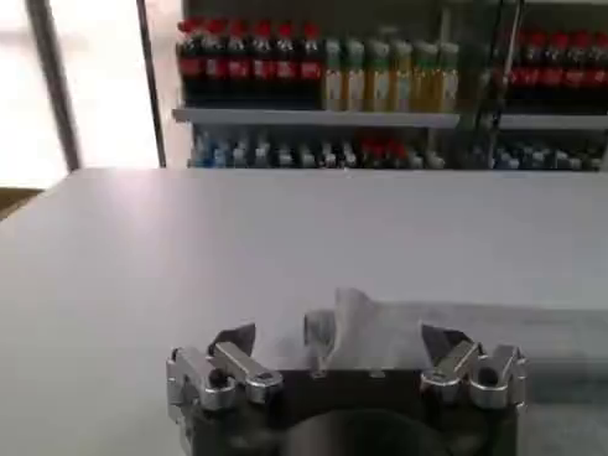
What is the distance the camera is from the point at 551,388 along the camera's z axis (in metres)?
0.213

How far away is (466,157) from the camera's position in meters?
1.260

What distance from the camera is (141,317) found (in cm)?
28.2

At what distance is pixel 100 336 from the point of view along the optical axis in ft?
0.870

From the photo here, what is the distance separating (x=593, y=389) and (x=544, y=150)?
1.407m

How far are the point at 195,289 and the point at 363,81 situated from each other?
1.091 m

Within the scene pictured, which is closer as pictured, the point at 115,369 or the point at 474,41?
the point at 115,369

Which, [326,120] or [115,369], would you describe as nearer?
[115,369]

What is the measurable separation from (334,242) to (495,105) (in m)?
0.981

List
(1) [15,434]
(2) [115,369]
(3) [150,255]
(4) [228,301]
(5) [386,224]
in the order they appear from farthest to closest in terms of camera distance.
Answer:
(5) [386,224]
(3) [150,255]
(4) [228,301]
(2) [115,369]
(1) [15,434]

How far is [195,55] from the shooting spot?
120.4cm

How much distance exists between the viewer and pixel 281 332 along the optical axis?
0.270 m

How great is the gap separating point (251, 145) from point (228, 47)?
1.102ft

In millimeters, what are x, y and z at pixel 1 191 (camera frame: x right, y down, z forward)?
(-1438, -174, 1976)

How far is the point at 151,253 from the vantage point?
1.176 ft

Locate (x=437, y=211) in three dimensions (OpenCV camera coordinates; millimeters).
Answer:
(149, -19, 451)

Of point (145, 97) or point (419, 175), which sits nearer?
point (419, 175)

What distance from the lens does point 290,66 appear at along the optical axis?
1.217 meters

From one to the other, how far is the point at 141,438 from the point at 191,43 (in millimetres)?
1213

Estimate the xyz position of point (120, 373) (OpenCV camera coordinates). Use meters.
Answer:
(-0.106, 0.084, 0.238)

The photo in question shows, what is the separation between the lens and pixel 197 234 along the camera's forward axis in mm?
390

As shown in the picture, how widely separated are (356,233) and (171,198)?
0.709ft

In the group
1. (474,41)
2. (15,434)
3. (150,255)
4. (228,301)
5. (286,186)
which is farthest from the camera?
(474,41)
